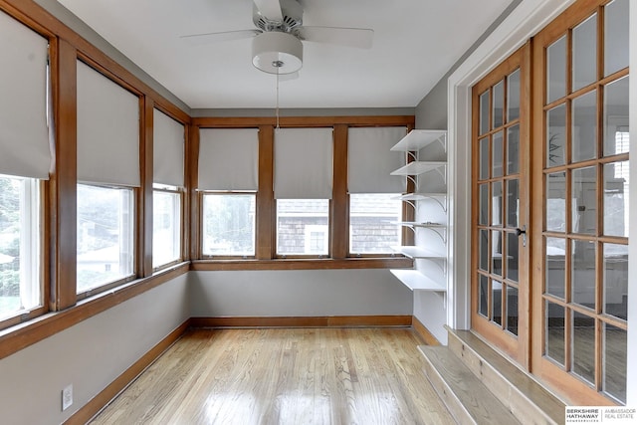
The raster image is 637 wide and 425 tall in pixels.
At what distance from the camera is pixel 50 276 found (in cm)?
187

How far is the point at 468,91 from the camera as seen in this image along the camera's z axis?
8.38 ft

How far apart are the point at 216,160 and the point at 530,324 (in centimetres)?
332

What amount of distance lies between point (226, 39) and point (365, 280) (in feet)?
9.34

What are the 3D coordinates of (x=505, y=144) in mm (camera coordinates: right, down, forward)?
(1227, -445, 2119)

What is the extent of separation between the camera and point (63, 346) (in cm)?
188

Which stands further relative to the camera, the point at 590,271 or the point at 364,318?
the point at 364,318

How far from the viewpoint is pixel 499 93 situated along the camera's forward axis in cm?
223

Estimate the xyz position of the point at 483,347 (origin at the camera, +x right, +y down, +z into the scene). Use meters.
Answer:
(1.14, 0.94, 2.23)

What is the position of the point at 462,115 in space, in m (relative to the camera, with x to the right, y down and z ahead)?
(1.15, -0.77, 2.57)

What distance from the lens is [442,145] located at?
291 cm

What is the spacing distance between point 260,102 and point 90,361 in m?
2.75

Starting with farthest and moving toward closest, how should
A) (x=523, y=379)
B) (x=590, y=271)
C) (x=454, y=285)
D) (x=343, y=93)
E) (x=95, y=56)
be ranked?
1. (x=343, y=93)
2. (x=454, y=285)
3. (x=95, y=56)
4. (x=523, y=379)
5. (x=590, y=271)

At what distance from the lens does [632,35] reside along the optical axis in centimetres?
118

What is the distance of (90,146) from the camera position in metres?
2.15

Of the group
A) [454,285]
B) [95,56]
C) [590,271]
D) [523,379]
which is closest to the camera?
[590,271]

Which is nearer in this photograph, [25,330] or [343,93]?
[25,330]

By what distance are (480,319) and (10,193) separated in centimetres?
305

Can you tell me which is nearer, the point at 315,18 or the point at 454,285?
the point at 315,18

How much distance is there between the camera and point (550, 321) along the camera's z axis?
1731mm

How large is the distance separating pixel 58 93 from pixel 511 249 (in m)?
2.90

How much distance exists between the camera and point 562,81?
5.44ft

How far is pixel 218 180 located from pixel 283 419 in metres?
2.55
